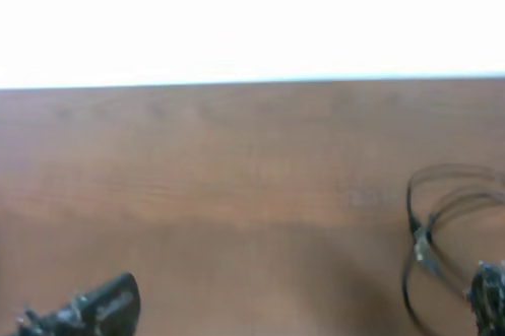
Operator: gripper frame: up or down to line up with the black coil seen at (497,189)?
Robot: Down
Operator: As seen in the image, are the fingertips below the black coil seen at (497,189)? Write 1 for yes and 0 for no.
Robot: 1
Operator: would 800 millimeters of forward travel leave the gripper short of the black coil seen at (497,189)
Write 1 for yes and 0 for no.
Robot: 0
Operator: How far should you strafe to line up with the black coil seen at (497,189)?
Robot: Right: 26.1 centimeters
